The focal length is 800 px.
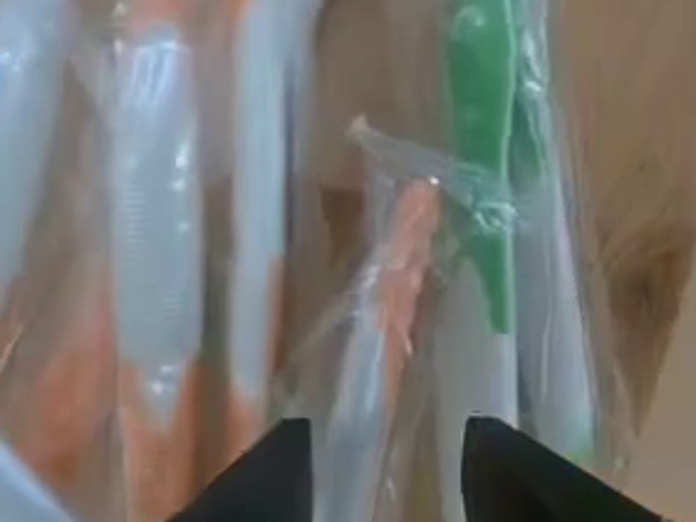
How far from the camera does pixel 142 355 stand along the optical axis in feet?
0.441

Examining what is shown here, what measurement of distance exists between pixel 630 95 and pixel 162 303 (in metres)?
0.094

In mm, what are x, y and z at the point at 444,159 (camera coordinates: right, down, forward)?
(17, -17, 141)

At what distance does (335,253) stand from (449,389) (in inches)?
1.22

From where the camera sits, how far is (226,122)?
0.138m

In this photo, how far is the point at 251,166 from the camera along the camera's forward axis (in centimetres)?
13.6

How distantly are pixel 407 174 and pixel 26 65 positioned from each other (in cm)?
7.0

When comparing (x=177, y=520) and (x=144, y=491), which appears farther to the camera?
(x=144, y=491)

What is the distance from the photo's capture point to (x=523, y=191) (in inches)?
5.61

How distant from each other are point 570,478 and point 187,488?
73 mm

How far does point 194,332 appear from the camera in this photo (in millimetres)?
135

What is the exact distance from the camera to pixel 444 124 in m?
0.142

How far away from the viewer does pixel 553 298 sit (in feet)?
0.473

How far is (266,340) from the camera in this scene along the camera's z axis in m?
0.134

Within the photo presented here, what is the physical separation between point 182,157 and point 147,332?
0.100ft

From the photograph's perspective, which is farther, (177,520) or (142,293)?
(142,293)

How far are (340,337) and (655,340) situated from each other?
62mm

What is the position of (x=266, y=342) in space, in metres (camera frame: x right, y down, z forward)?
(-0.014, 0.014, 0.134)

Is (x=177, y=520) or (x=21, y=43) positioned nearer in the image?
(x=177, y=520)

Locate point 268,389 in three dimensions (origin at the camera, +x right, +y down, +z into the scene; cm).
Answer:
(-1.4, 2.2, 13.5)

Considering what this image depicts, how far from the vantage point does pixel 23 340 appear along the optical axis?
13.9 cm
